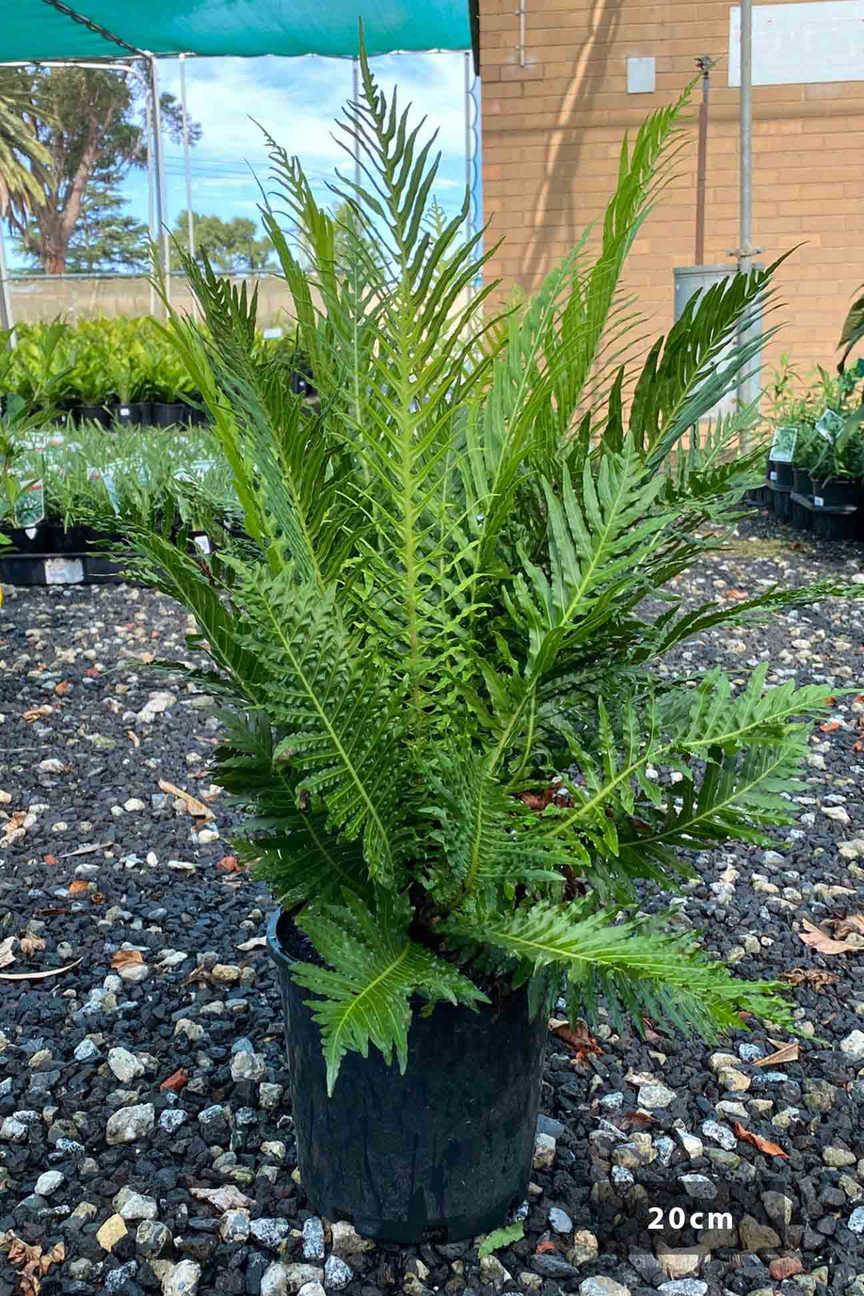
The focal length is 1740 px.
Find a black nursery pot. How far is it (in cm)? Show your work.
Location: (414, 1115)
Edge pixels: (288, 1058), (529, 1166)
Span in the image = sqrt((529 - 288)^2 + (1166 - 1058)^2) = 264 px
Physical span: about 19.7 cm
Depth = focal length * physical span / span in the image = 1740 * 19.7 / 264 = 129.8 cm
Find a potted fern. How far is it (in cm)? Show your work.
Location: (470, 664)
Edge pixels: (362, 65), (479, 1226)
Span in the image = sqrt((479 - 362)^2 + (1226 - 65)^2) = 1167 px
Physical span: about 79.3 cm
Depth = focal length * physical span / span in the image = 1740 * 79.3 / 1167 = 118.2 cm
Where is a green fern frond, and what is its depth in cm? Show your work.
Location: (629, 968)
Edge pixels: (452, 919), (792, 1022)
Span in the image = sqrt((792 - 452)^2 + (1022 - 919)^2) = 355 px
Physical span: about 22.2 cm
Depth = focal length * physical span / span in the image = 1740 * 22.2 / 355 = 108.8 cm
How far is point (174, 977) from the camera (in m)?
1.732
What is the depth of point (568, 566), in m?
1.119
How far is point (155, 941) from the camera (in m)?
1.815
